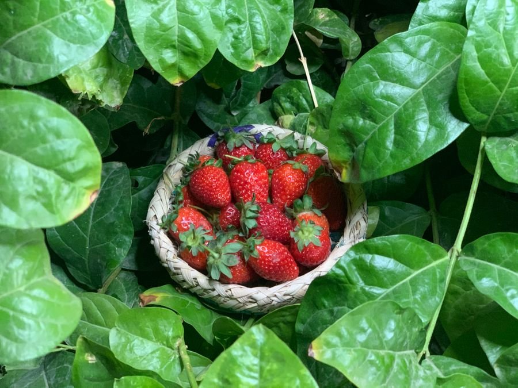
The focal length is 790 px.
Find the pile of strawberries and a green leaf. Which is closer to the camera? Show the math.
Pile of strawberries: at (255, 208), depth ≈ 60.7 cm
Green leaf: at (397, 103), depth ≈ 48.6 cm
Depths: 48.6 < 60.7
Answer: green leaf
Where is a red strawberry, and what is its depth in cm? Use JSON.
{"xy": [329, 200], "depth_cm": 62.7}
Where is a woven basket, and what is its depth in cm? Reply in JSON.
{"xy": [243, 292], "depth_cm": 56.7}
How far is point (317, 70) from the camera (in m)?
0.664
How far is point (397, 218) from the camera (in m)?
0.592
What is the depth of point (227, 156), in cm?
63.3
